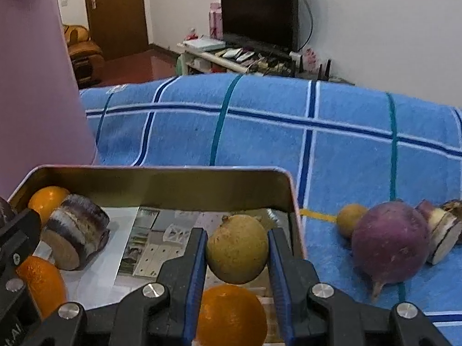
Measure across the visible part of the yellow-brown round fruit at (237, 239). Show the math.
True size ≈ 2.9 cm
Endpoints: (237, 214), (237, 285)
Apparent size = 285 − 214 = 71 px
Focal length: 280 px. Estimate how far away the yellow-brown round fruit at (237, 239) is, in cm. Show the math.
Depth = focal length × true size ÷ apparent size = 280 × 2.9 ÷ 71 = 11.4 cm
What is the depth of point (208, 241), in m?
0.11
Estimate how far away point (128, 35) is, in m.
3.78
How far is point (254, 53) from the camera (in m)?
1.79
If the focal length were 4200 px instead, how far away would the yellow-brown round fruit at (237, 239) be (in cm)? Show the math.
Depth = focal length × true size ÷ apparent size = 4200 × 2.9 ÷ 71 = 171.5 cm
